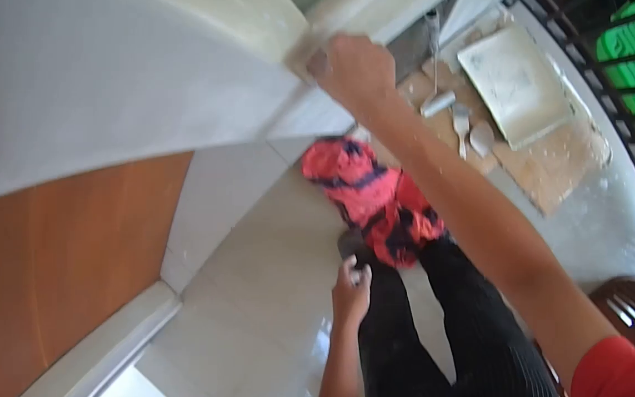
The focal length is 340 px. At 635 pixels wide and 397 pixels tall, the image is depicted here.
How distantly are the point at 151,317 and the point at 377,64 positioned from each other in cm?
126.6

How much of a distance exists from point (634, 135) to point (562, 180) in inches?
14.76

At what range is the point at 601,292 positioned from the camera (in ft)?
3.25

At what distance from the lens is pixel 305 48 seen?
382 millimetres

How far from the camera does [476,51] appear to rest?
92.5 centimetres

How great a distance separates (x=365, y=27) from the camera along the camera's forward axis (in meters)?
0.39

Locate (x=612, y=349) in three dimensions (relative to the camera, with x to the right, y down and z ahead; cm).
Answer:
(20.5, 10.0, 15.4)

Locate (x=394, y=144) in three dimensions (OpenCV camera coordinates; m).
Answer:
(0.070, -0.051, 0.313)

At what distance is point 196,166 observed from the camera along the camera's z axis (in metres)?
1.18

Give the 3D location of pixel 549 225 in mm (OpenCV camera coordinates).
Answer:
(826, 72, 1019)

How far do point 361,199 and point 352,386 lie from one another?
2.302 ft

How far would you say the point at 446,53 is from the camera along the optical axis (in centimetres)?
95.1

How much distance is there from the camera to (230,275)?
4.230 ft

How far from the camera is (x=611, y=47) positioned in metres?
0.76

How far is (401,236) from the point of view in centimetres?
106.3

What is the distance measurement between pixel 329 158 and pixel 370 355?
622mm
